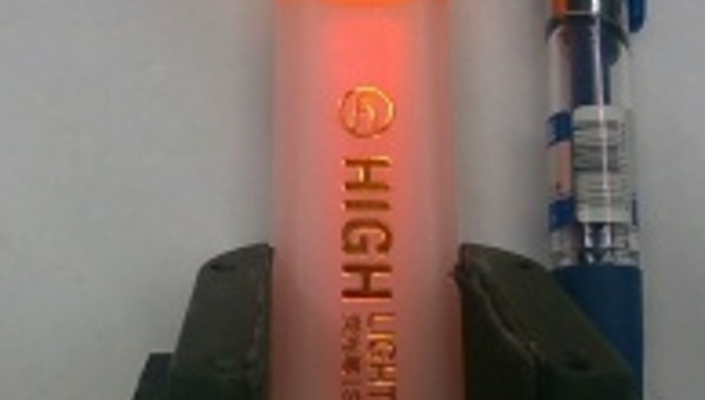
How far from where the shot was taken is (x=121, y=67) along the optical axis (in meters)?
0.118

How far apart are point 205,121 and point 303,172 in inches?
1.32

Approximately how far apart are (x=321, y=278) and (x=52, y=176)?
0.167 feet

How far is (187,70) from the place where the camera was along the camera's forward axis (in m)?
0.118

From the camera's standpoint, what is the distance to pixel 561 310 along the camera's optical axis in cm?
8.0

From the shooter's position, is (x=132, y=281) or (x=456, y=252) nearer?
(x=456, y=252)

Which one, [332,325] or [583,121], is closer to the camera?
[332,325]

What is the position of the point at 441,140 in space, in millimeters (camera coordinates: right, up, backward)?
(10, 7, -91)

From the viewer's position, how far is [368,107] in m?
0.090

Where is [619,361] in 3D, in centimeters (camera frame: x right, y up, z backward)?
(2.4, -1.5, -7.2)

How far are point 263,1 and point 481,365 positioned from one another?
6.8 centimetres

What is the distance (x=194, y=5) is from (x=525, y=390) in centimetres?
7.9

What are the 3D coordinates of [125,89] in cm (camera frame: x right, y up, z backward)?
(-3.4, 1.6, -11.7)

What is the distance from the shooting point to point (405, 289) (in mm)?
85

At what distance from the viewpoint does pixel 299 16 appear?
3.89 inches

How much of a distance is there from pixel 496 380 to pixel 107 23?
3.15 inches

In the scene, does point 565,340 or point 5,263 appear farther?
point 5,263

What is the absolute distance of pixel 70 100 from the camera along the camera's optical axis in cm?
11.6

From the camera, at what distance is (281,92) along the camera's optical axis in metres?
0.095

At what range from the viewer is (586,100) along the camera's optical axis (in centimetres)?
11.1

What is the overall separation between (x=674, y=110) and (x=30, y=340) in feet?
0.324
